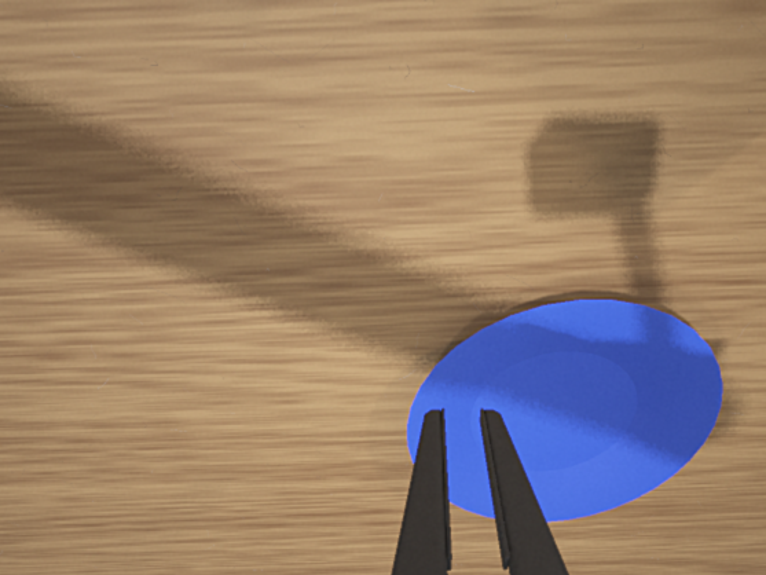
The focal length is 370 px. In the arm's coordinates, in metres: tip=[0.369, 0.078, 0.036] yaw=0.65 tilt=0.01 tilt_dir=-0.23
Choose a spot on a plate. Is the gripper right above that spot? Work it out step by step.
Plate: at (575, 403)
Spot straight below the gripper: (447, 281)
Offset right in the image: about 0.082 m
Offset up in the image: about -0.082 m
Image right, in the arm's axes = (cos(yaw), sin(yaw)) = (cos(0.65), sin(0.65)) = (0.796, 0.605)
Image up, in the arm's axes = (-sin(yaw), cos(yaw)) = (-0.605, 0.796)
Move = offset right * image right + offset up * image up = 0.082 * (0.796, 0.605) + (-0.082) * (-0.605, 0.796) = (0.115, -0.016) m
Goal = tip + move = (0.369, 0.078) + (0.115, -0.016) = (0.484, 0.062) m
Distance to move = sqrt(0.115^2 + (-0.016)^2) = 0.116 m
Lined up (within 0.02 m)? 0.116 >= 0.02, so no
